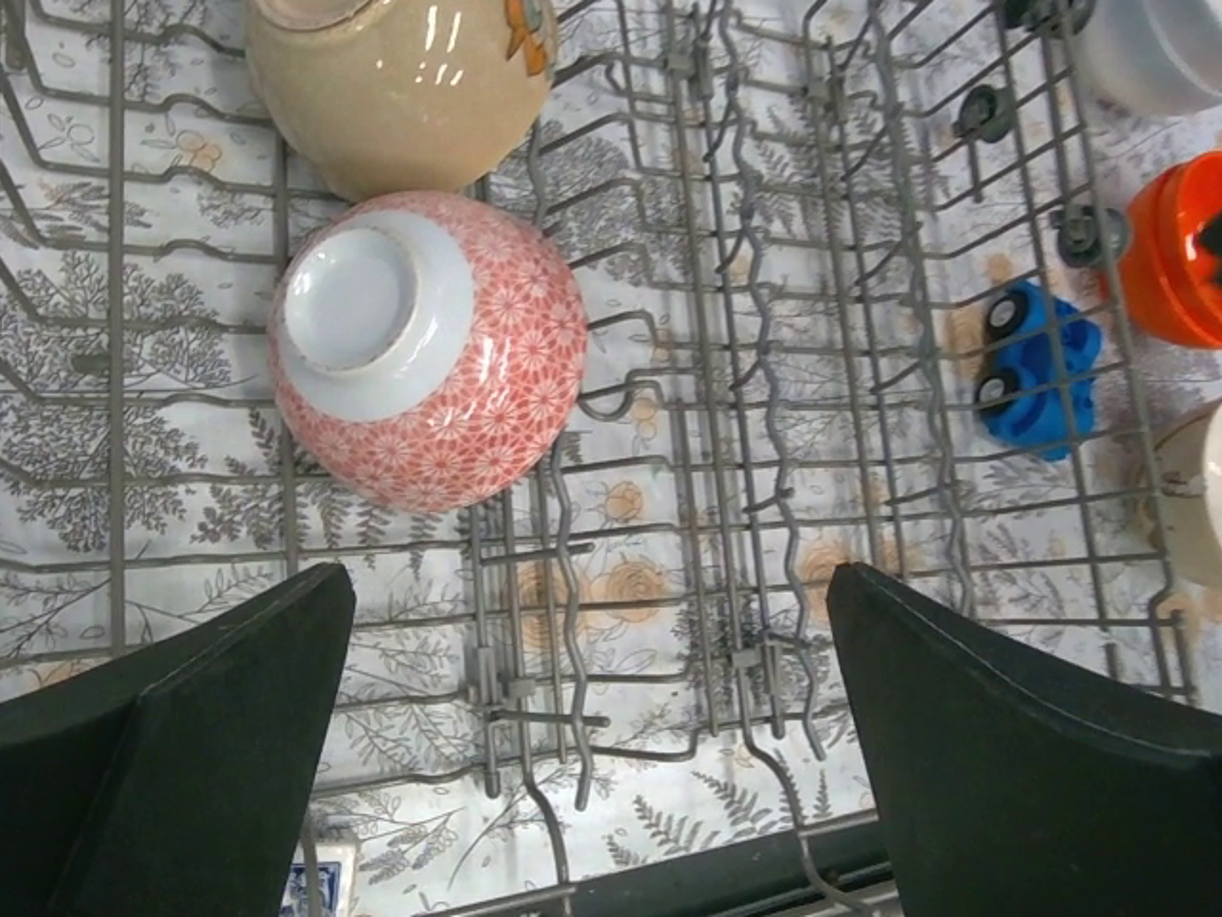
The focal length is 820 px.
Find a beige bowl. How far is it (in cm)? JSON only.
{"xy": [403, 85], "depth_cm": 26.6}
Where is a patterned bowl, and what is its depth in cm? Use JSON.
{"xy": [426, 329], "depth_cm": 24.6}
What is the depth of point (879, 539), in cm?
40.8
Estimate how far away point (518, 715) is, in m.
0.307
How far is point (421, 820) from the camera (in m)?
0.313
